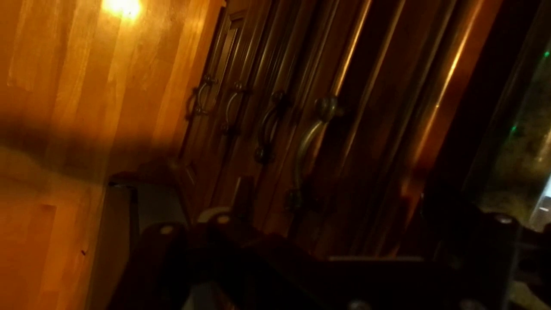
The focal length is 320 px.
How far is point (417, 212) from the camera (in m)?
0.18
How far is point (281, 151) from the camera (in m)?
0.39
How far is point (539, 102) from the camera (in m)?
0.15
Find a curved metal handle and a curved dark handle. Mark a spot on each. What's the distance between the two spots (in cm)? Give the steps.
Curved metal handle: pixel (238, 86), depth ~ 54.3 cm
Curved dark handle: pixel (263, 152), depth ~ 40.9 cm
Offset in the image plane ~ 12.4 cm
Depth offset = 54.3 - 40.9 = 13.4 cm
Distance = sqrt(offset in the image plane**2 + depth offset**2) = sqrt(12.4**2 + 13.4**2) = 18.3 cm
